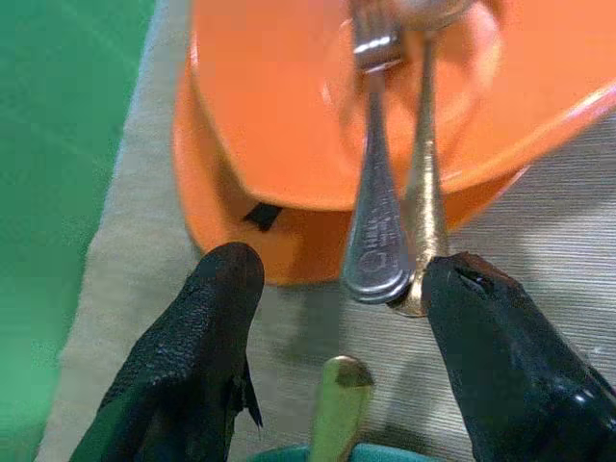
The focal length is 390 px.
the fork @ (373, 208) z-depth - 110 millimeters
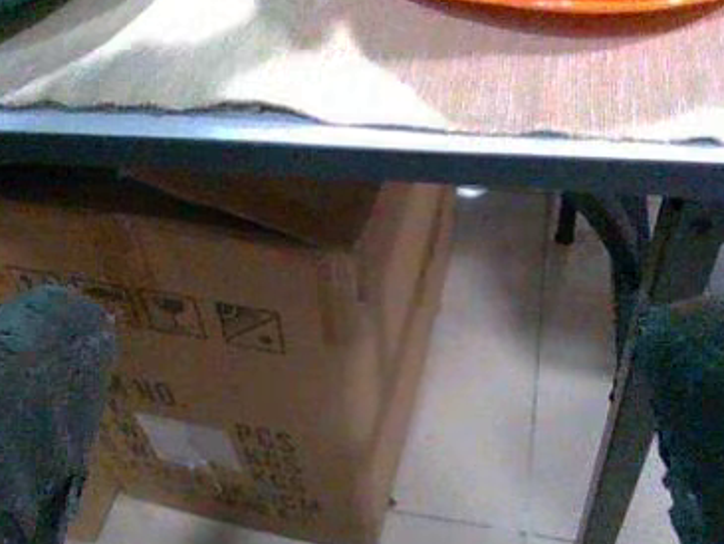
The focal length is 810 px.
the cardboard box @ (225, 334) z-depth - 617 millimeters
